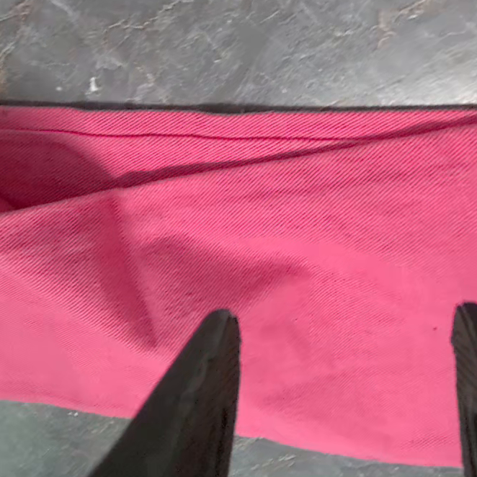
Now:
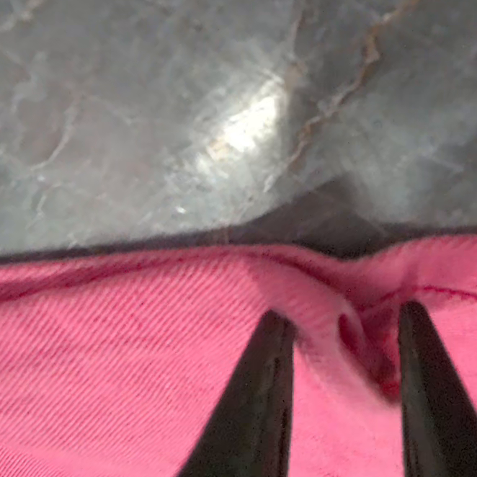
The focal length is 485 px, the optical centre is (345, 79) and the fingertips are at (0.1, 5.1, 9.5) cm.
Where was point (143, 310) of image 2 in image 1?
out of view
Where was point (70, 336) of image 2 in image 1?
[458, 154]
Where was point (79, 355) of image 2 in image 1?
[458, 170]
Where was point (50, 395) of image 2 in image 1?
[425, 201]
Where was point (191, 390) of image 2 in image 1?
out of view
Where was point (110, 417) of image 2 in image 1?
[449, 228]
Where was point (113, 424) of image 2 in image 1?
[448, 235]
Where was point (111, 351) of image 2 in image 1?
out of view
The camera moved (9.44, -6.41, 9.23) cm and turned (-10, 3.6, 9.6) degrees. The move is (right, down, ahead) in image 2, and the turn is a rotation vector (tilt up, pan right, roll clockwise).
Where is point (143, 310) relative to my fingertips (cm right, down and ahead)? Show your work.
In image 1: out of view, so can't triangulate
Estimated depth ≈ 9.7 cm
Right of the camera ≈ -4.1 cm
Down from the camera ≈ 4.3 cm
From the fingertips = (right, down, depth) − fingertips = (-4.1, 4.3, 9.7) − (0.1, 5.1, 9.5) = (-4.2, -0.8, 0.2) cm
Between the fingers? maybe
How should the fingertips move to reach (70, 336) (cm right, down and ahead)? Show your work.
In image 1: (458, 154)
Lens distortion: small
Without the rotation = (458, 154) rotated by (10, -3.6, -9.6) degrees = (429, 52)
Shift in x = 429 − 70 = 359 px
Pixels from centre = 429 − 345 = 84 px
Depth = (focal length × move right − pixels from centre × move ahead) ÷ shift = (485 × 9.44 − 84 × 9.23) ÷ 359 = (4578.4 − 775.32) ÷ 359 = 3803.08 ÷ 359 = 10.6 cm
Right of the camera ≈ -6.0 cm
Down from the camera ≈ 5.3 cm
From the fingertips = (right, down, depth) − fingertips = (-6.0, 5.3, 10.6) − (0.1, 5.1, 9.5) = (-6.1, 0.2, 1.1) cm
Between the fingers? no
